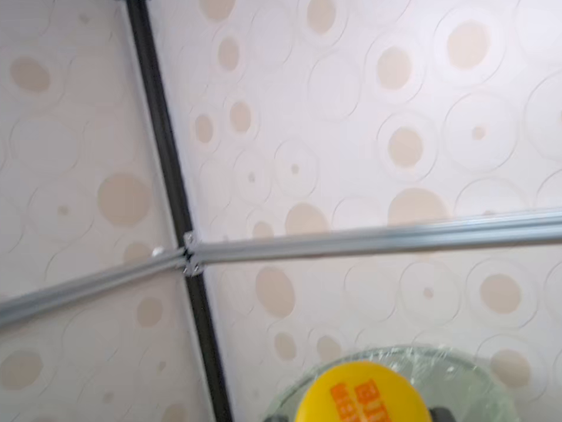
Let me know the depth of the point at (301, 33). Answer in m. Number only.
0.673
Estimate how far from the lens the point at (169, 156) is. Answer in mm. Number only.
931
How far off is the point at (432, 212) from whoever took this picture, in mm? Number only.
576
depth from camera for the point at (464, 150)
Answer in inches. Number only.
20.7
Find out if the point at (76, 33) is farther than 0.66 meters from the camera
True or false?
true
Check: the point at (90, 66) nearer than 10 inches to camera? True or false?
false
